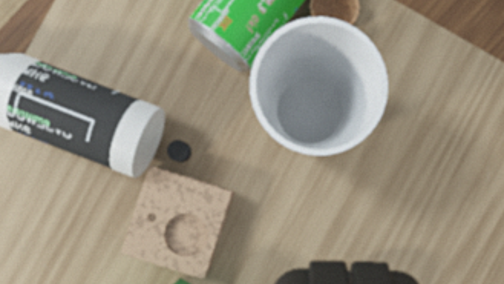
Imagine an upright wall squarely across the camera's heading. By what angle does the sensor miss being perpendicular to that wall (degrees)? 6°
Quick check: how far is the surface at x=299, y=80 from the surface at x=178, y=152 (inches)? 4.1 inches
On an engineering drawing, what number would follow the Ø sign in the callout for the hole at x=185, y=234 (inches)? 1.2 inches
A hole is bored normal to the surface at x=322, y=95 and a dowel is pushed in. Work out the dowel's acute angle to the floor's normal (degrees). 1°
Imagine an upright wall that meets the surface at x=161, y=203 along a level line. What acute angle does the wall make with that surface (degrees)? 90°
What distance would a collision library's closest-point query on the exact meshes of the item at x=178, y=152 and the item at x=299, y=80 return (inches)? 2.5 inches
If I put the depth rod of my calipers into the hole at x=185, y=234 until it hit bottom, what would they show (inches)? 0.2 inches
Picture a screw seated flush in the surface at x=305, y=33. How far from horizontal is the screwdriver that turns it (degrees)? 7°
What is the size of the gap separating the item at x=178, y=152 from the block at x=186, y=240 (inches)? 0.3 inches
